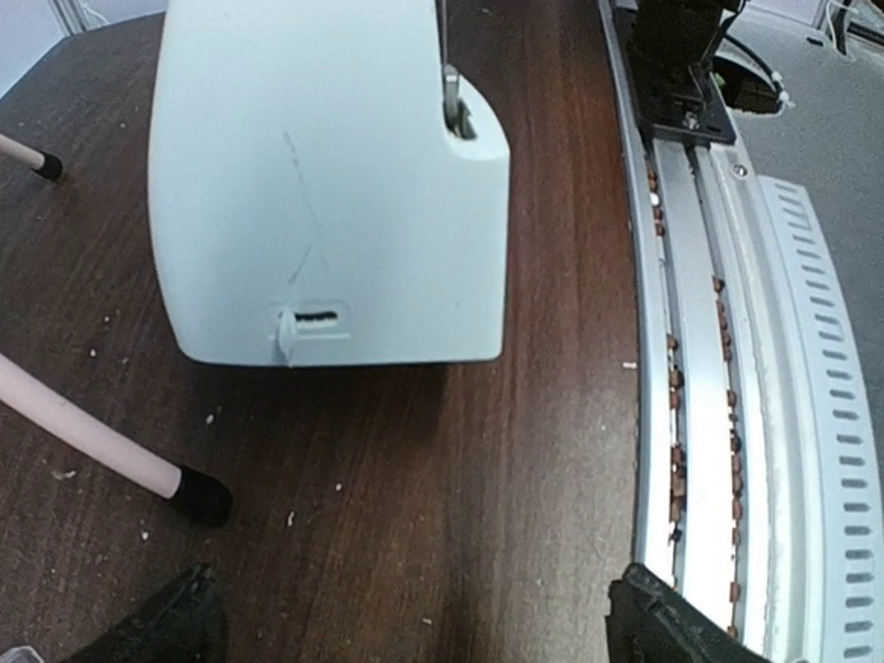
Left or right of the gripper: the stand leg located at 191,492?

left

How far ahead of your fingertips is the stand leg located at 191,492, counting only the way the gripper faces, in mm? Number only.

72

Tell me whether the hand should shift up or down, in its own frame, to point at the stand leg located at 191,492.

down

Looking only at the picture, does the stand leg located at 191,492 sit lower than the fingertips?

no

